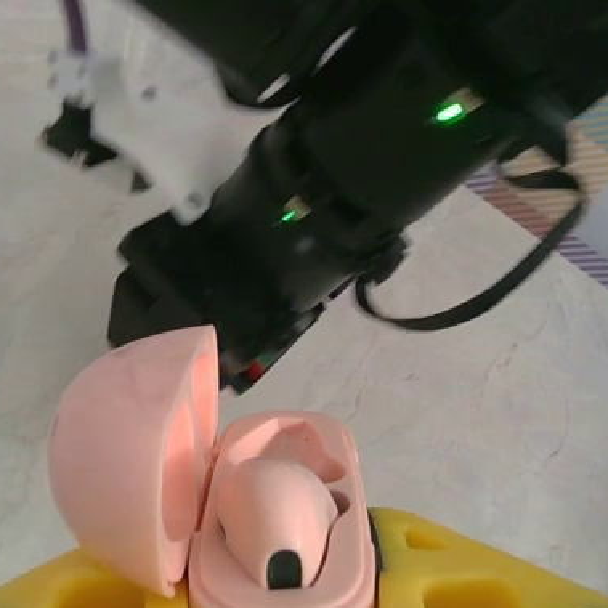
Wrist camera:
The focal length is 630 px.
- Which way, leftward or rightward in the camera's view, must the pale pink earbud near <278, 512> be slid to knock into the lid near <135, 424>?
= leftward
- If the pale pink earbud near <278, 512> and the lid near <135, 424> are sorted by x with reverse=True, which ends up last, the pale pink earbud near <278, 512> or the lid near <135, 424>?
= the lid
